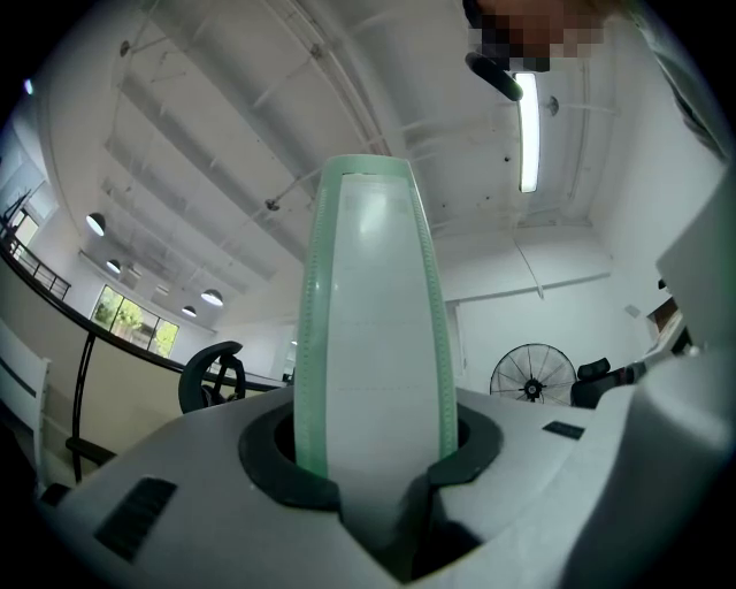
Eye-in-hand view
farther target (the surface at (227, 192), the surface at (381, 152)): the surface at (227, 192)
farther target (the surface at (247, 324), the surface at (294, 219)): the surface at (247, 324)
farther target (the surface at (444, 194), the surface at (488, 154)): the surface at (444, 194)
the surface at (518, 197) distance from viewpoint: 1.75m
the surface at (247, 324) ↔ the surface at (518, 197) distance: 6.06m
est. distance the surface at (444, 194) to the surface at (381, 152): 1.04m
